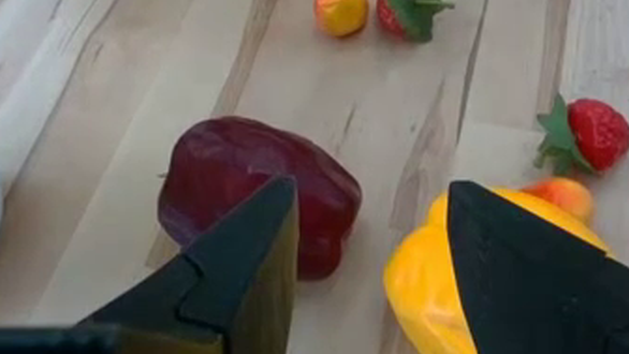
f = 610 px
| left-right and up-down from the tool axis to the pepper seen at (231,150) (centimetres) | left: 4.5, down: 4.8 |
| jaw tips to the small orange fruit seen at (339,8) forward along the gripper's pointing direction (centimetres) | 22.7 |
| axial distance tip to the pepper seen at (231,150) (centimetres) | 12.5 |
